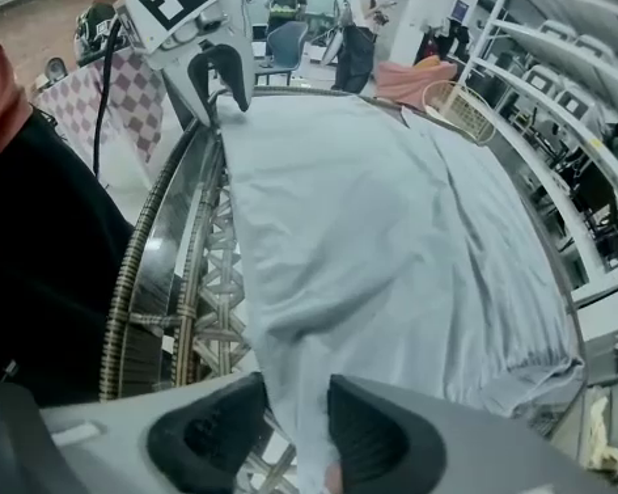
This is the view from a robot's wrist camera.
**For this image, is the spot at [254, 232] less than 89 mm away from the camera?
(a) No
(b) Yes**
(a)

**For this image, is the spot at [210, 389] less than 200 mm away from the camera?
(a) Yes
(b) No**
(a)

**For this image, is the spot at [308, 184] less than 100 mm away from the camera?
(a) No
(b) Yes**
(a)

